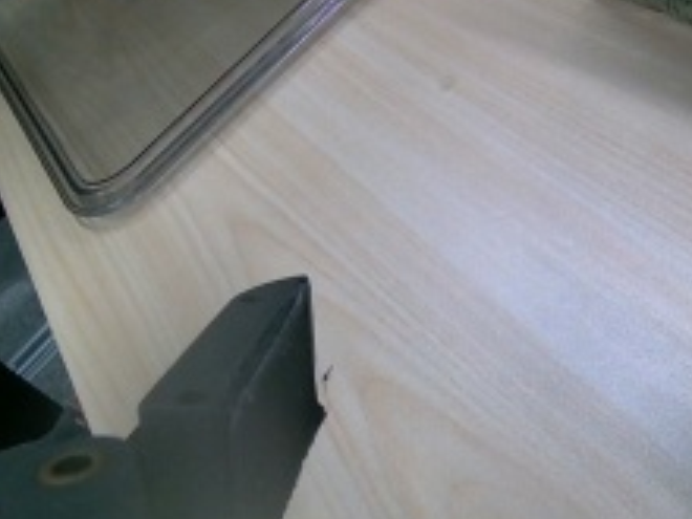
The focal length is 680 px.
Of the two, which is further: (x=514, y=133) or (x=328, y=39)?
(x=328, y=39)

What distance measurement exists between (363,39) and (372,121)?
0.044 meters

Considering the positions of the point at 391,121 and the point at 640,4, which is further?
the point at 391,121

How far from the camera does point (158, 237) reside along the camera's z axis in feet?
0.816

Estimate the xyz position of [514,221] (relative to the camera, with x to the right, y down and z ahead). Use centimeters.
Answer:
(4.4, -1.0, 17.2)

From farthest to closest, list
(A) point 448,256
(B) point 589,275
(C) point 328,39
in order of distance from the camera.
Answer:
(C) point 328,39
(A) point 448,256
(B) point 589,275

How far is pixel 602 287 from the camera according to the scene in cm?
14.9

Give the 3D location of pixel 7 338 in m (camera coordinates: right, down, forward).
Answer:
(-0.694, 0.167, 1.552)

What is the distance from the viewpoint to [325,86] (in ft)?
0.804

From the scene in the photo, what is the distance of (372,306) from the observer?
0.599ft

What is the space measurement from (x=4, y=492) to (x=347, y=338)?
11.9 centimetres

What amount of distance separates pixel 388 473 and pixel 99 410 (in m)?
0.105

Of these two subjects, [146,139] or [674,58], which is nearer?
[674,58]

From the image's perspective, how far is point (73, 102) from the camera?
0.335 meters

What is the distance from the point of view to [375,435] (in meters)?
0.162

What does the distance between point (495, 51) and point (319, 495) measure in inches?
5.48

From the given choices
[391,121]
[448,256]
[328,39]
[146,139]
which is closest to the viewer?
[448,256]

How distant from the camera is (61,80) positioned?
355 mm

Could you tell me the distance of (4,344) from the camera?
5.062ft

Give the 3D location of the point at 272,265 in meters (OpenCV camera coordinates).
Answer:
(-0.021, 0.002, 0.212)

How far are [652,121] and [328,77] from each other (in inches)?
4.75

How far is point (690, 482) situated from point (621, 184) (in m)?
0.074

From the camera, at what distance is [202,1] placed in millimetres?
325
